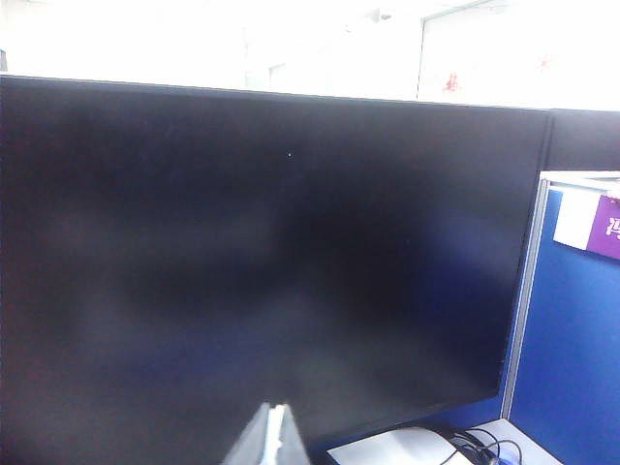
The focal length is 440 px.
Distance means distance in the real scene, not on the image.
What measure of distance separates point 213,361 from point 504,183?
0.36 m

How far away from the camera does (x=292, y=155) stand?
383mm

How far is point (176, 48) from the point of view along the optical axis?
282.7 centimetres

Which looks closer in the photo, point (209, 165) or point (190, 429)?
point (209, 165)

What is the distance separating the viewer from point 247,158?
14.51 inches

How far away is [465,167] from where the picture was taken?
1.524 feet

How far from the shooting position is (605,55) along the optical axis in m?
1.14

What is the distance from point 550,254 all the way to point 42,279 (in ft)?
2.30

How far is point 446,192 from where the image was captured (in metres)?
0.46

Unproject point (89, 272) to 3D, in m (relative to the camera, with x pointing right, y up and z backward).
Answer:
(-0.178, -0.030, -0.344)

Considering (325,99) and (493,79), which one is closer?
(325,99)

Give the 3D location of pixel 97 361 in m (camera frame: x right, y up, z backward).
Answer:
(-0.183, -0.106, -0.366)

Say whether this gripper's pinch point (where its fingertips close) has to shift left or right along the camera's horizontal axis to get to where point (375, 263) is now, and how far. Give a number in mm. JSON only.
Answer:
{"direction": "right", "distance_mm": 68}

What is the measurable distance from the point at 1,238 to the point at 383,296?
0.34 m

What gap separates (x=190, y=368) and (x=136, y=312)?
0.247ft

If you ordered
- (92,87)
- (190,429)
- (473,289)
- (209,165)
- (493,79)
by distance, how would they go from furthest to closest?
(493,79) > (473,289) > (190,429) > (209,165) > (92,87)

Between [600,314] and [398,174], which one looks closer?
[398,174]

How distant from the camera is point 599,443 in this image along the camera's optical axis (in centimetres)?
67.7

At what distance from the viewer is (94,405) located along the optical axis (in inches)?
14.80

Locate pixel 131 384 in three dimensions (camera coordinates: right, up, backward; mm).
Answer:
(-162, -130, -383)

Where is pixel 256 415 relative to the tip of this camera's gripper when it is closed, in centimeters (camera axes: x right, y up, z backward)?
(-5.3, -14.5, -34.9)

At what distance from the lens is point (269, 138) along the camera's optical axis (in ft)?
1.22

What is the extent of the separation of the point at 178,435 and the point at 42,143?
0.28 metres

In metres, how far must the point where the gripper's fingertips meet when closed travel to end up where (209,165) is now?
0.29

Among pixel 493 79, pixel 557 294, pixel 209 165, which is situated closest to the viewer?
pixel 209 165

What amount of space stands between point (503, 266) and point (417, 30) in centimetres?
148.1

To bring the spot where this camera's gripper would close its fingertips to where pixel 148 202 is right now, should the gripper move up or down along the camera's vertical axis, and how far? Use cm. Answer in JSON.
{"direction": "up", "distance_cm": 6.2}
